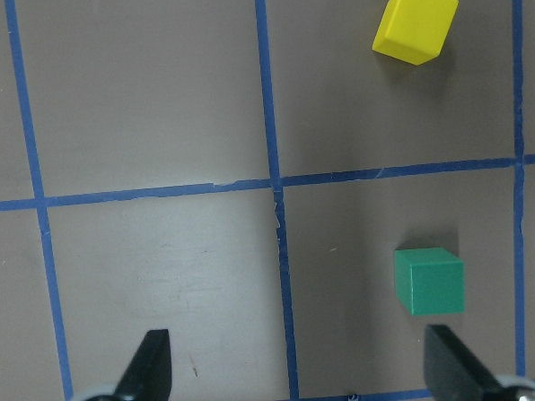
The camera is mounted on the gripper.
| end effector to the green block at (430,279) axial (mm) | 209 |
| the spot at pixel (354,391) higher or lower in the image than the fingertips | lower |
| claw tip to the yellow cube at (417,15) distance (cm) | 30 |
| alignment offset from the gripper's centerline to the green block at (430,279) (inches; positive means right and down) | +5, +2 |
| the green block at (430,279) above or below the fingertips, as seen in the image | above |
